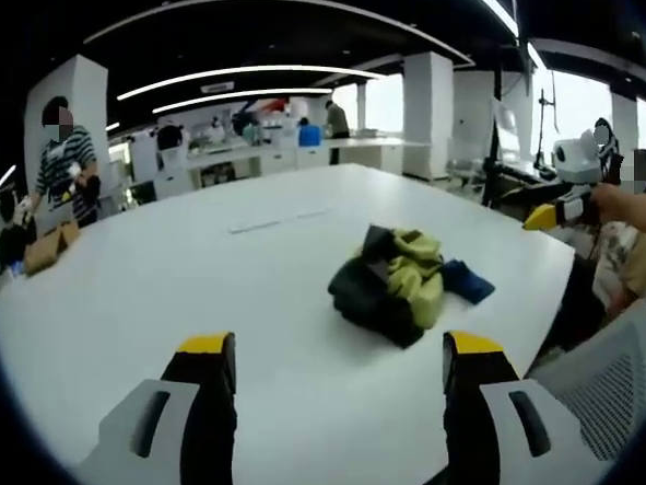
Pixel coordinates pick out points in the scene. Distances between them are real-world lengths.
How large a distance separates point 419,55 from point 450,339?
4.730m

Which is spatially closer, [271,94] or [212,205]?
[212,205]

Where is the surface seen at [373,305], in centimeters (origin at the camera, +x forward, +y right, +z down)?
(25.0, 5.6, 7.1)

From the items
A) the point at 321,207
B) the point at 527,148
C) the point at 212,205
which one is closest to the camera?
the point at 321,207

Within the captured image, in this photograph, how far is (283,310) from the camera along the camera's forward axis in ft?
1.026

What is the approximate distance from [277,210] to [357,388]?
536 millimetres

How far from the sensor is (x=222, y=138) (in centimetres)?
512.6

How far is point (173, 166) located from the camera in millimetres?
1969

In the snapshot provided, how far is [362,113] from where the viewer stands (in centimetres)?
529.8

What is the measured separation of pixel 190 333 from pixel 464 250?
1.669 feet

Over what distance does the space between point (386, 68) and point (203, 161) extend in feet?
14.533

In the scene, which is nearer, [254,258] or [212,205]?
[254,258]

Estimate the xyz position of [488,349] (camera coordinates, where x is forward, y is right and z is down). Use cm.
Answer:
(7.8, 7.4, 5.0)

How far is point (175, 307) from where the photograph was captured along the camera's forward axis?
31.1 cm

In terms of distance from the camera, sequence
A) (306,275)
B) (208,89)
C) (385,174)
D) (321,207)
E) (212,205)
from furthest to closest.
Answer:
(208,89) → (385,174) → (212,205) → (321,207) → (306,275)

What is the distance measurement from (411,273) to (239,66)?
5.160m

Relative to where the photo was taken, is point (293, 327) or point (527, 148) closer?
point (293, 327)

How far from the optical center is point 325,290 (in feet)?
1.129

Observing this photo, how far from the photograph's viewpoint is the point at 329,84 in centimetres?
544.5

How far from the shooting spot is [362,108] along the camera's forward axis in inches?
206.96

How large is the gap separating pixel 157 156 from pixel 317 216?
2229mm

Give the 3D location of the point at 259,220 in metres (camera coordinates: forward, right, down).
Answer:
(0.596, -0.168, -0.057)

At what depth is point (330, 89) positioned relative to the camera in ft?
18.131
